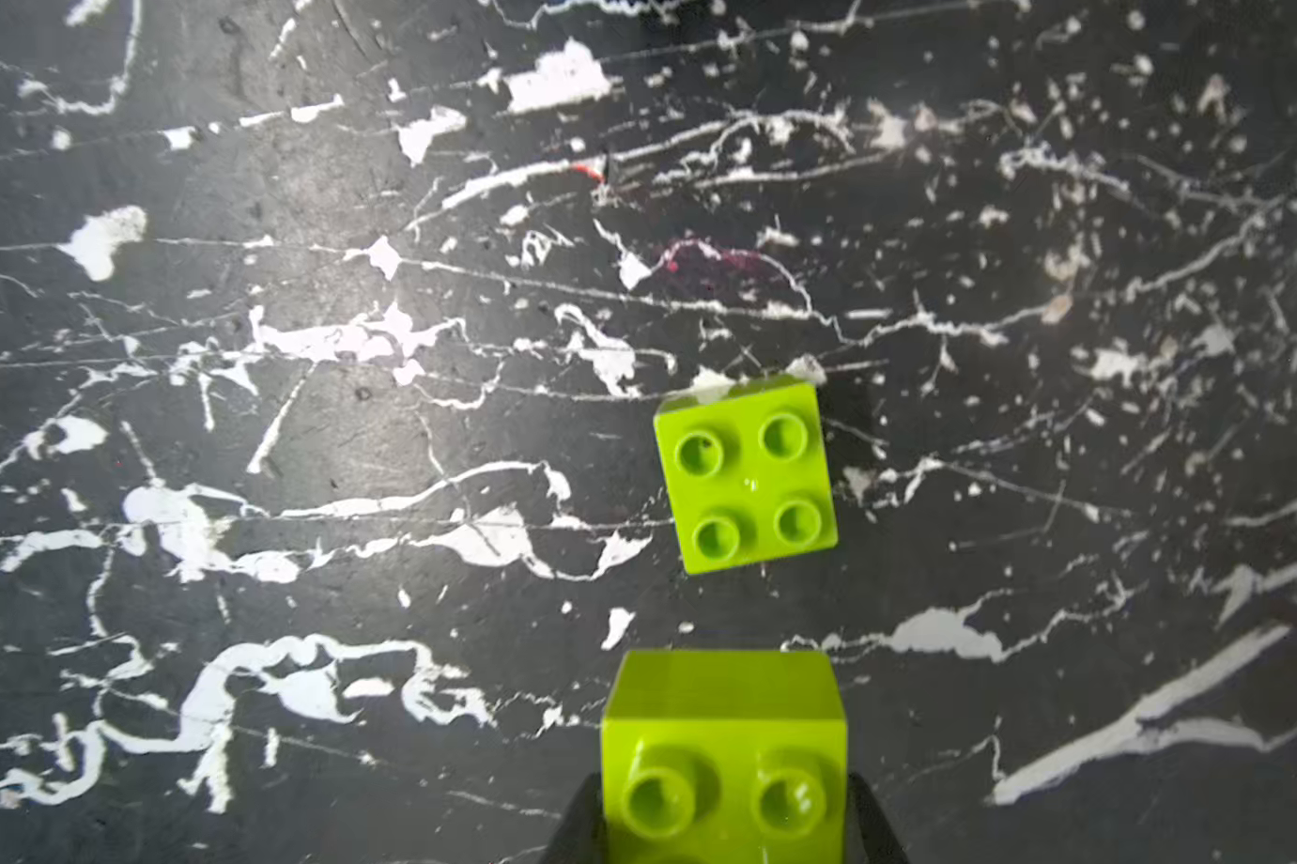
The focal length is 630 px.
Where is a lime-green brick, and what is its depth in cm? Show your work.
Position in the image: (742, 450)
Edge pixels: (731, 389), (763, 560)
Size in pixels = √((763 - 731)² + (560 - 389)²) = 174 px
Real size ≈ 3.1 cm
Distance = focal length × real size / size in pixels = 630 × 3.1 / 174 = 11.2 cm
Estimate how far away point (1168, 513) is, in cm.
14.7
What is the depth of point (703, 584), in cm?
15.1
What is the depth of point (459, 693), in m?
0.157
